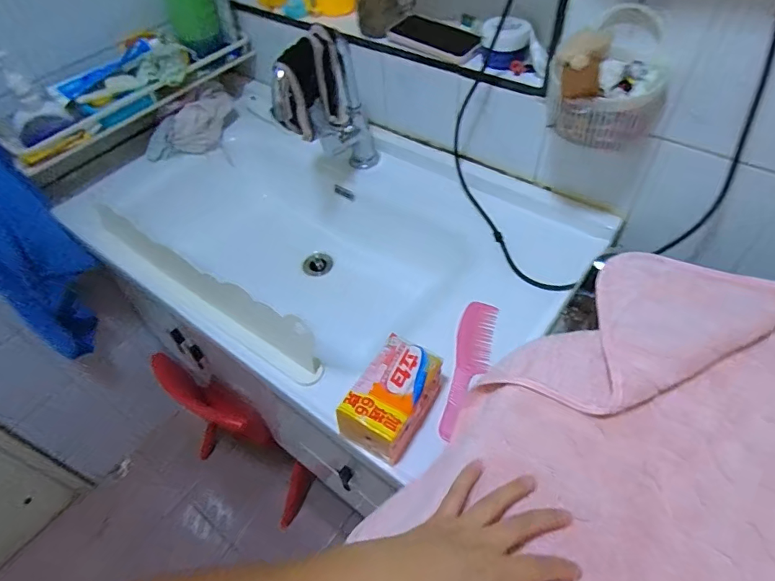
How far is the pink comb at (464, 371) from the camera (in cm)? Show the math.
Endpoints: (474, 301), (446, 441)
Real size: about 18.0 cm
Size in the image = sqrt((474 - 446)^2 + (441 - 301)^2) = 143 px
Focal length: about 480 px
Distance = focal length * real size / size in the image = 480 * 18.0 / 143 = 60.4 cm
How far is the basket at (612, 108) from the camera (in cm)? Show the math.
Endpoints: (617, 4), (617, 149)
Real size: about 16.8 cm
Size in the image = 149 - 4 = 145 px
Distance = focal length * real size / size in the image = 480 * 16.8 / 145 = 55.6 cm
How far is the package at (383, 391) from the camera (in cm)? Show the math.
Endpoints: (421, 346), (361, 446)
Real size: about 13.0 cm
Size in the image = sqrt((421 - 361)^2 + (446 - 346)^2) = 117 px
Distance = focal length * real size / size in the image = 480 * 13.0 / 117 = 53.3 cm
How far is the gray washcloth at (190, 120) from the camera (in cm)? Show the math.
Endpoints: (147, 159), (234, 101)
Real size: about 20.2 cm
Size in the image = sqrt((234 - 147)^2 + (159 - 101)^2) = 105 px
Distance = focal length * real size / size in the image = 480 * 20.2 / 105 = 92.3 cm
